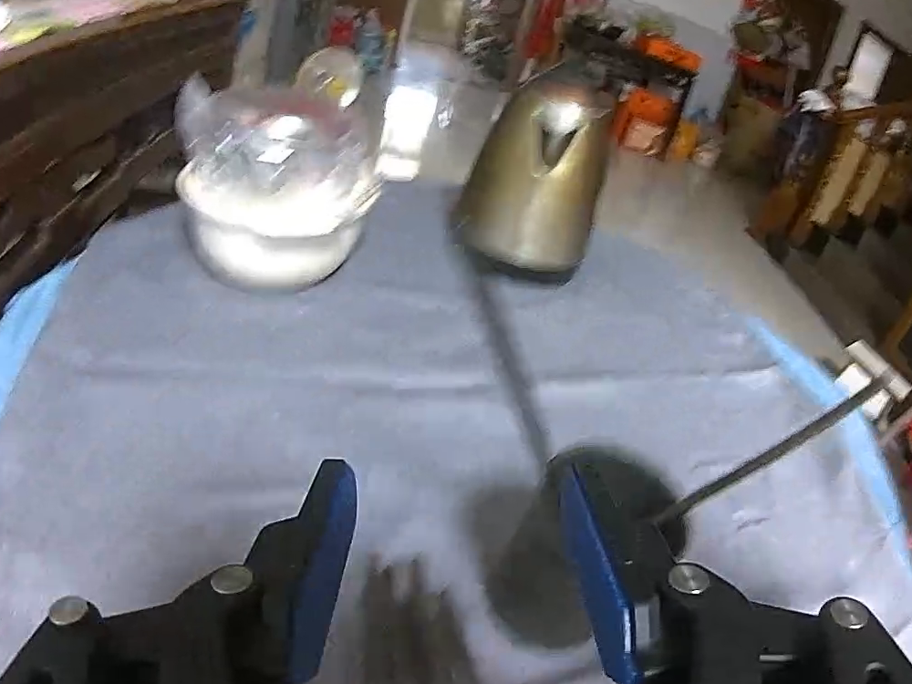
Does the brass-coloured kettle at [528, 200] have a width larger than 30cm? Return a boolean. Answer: False
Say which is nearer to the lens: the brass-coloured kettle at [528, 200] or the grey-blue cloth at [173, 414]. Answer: The grey-blue cloth.
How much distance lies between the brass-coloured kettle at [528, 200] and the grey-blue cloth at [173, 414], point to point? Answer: 15.1in.
